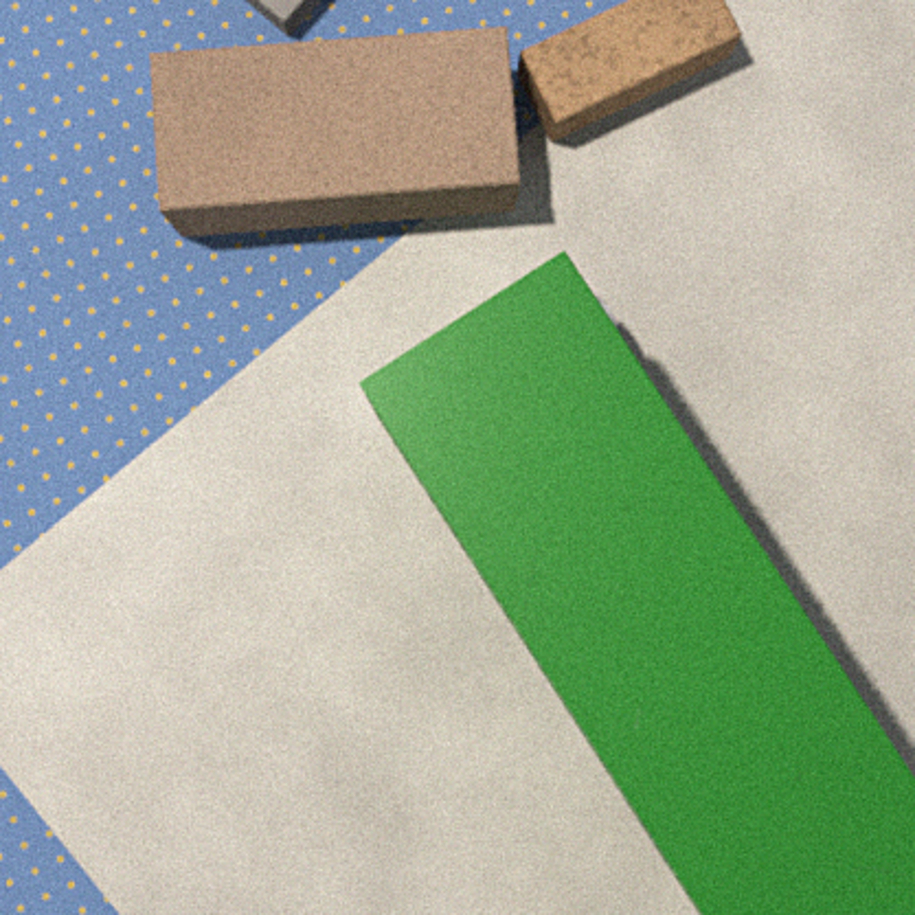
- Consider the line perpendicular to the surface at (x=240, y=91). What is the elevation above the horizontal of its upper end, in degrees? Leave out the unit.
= 90
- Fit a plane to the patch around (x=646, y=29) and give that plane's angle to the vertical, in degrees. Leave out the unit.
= 90
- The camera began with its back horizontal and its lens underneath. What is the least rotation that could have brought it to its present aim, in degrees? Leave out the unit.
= 3
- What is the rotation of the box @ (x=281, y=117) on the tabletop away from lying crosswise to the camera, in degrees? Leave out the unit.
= 4
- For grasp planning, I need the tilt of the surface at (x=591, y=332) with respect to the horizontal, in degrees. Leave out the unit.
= 0
